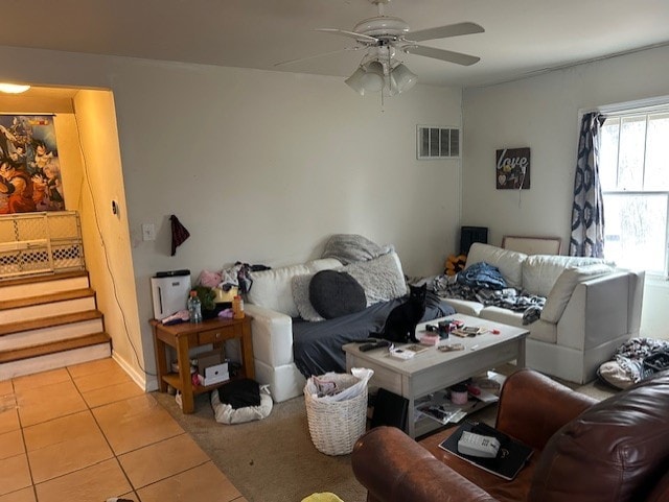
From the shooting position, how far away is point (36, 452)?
112 inches

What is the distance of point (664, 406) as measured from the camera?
126cm

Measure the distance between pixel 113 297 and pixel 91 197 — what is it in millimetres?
948

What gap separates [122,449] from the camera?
9.37 ft

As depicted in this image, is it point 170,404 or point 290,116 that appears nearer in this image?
point 170,404

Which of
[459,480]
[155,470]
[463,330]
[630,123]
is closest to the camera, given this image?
[459,480]

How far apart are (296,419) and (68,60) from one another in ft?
9.01

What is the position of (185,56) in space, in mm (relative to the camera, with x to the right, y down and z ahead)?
(-1036, -1353, 3391)

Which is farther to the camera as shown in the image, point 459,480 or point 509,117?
point 509,117

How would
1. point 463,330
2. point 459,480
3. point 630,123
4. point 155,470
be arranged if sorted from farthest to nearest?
point 630,123, point 463,330, point 155,470, point 459,480

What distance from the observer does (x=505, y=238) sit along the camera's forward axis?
5008mm

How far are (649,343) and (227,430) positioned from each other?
307 centimetres

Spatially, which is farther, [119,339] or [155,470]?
[119,339]

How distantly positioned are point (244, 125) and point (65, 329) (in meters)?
2.51

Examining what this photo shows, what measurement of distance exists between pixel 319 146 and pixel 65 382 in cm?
286

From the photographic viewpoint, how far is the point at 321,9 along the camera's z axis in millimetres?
2533

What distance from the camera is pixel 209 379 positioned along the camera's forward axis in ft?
11.0

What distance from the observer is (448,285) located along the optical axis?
4.65 metres

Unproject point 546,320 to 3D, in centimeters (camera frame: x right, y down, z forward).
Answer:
(156, 52, 360)

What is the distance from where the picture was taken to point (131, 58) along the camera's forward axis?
3.35 metres

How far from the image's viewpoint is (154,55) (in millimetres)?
3330

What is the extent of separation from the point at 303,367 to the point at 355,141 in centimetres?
222

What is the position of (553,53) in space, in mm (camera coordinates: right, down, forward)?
(1686, -1521, 3752)
